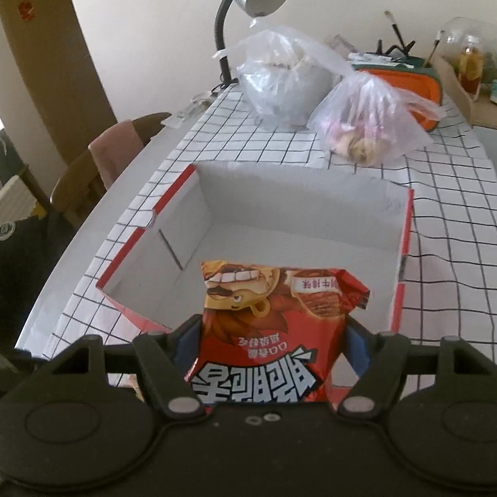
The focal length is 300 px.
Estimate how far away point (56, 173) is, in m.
1.659
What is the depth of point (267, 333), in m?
0.116
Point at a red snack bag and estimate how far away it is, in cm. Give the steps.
Pixel: (273, 325)
Edges: (202, 331), (341, 341)
Span in the image = sqrt((341 - 202)**2 + (341 - 331)**2) = 139 px
Real span ~ 5.7 cm
Depth = focal length * real span / span in the image = 300 * 5.7 / 139 = 12.3 cm
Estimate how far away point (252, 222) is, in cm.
40.7
